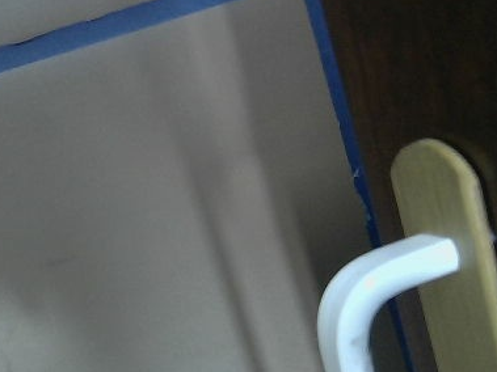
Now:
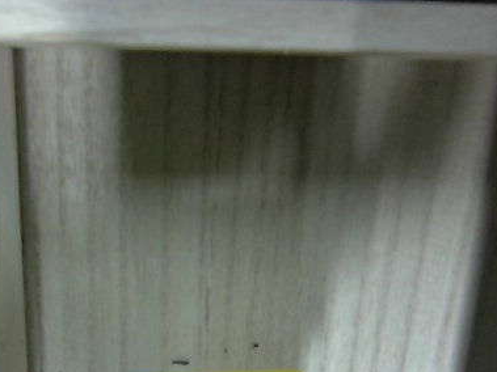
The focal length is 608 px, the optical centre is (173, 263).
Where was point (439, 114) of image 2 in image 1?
out of view
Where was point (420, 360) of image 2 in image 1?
out of view
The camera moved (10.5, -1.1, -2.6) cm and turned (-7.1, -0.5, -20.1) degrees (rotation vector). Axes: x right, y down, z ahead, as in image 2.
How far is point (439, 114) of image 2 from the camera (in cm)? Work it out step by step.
Match in image 1: out of view, so can't triangulate
Estimated depth: about 17.8 cm
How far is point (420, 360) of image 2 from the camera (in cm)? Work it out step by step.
Match in image 1: out of view, so can't triangulate
Estimated depth: about 20.2 cm
